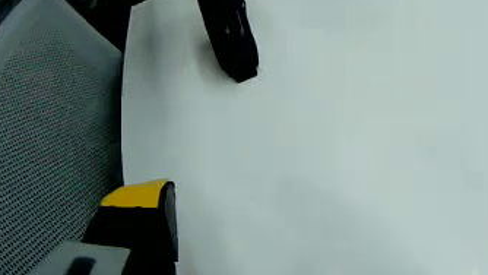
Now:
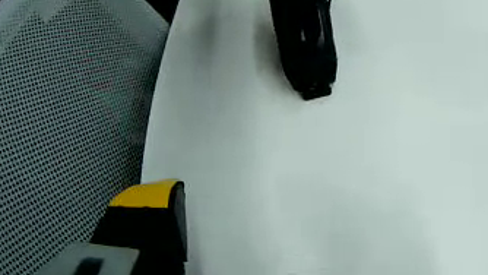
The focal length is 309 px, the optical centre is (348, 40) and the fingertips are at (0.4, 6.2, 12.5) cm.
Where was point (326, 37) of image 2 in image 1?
[245, 30]
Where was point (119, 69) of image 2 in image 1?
[88, 93]
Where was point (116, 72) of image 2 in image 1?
[86, 95]
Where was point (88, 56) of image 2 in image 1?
[63, 83]
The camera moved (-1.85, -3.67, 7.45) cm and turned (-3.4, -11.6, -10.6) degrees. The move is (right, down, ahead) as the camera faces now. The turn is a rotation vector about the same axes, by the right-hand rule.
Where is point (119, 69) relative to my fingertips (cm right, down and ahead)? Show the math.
Match in image 1: (88, 93)
Lens distortion: too large to triangulate
Depth by eye ≈ 24.9 cm
Right of the camera ≈ -23.2 cm
Down from the camera ≈ 3.0 cm
From the fingertips = (right, down, depth) - fingertips = (-23.2, 3.0, 24.9) - (0.4, 6.2, 12.5) = (-23.6, -3.2, 12.4) cm
Between the fingers? no
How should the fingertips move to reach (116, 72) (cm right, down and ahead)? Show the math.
Match in image 1: (86, 95)
Lens distortion: too large to triangulate
Depth by eye ≈ 24.3 cm
Right of the camera ≈ -23.1 cm
Down from the camera ≈ 3.2 cm
From the fingertips = (right, down, depth) - fingertips = (-23.1, 3.2, 24.3) - (0.4, 6.2, 12.5) = (-23.5, -3.0, 11.8) cm
Between the fingers? no
